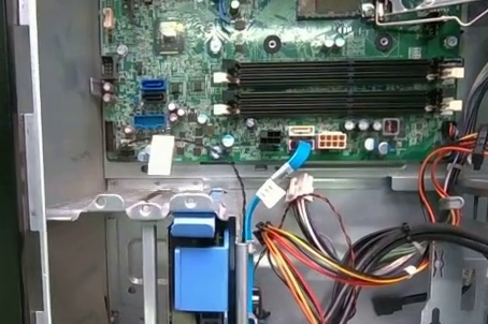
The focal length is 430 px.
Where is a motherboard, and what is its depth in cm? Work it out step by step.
Location: (248, 47)
Edge pixels: (102, 51), (459, 51)
Apparent size = 459 - 102 = 357 px
Physical size ≈ 24.6 cm
Depth = focal length * physical size / apparent size = 430 * 24.6 / 357 = 29.6 cm
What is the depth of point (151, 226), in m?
0.17
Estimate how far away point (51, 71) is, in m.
0.23
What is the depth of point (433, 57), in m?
0.28
